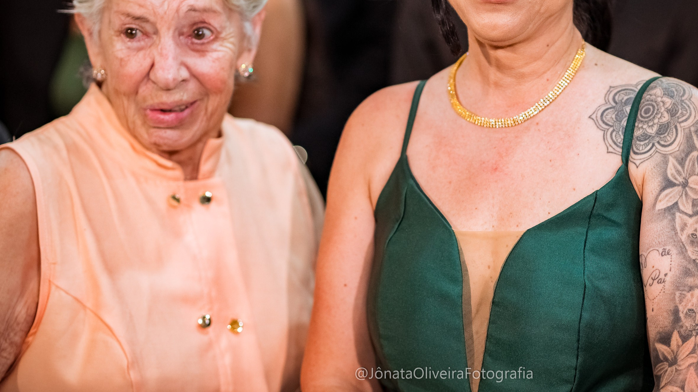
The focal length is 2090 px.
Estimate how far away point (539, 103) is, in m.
1.86
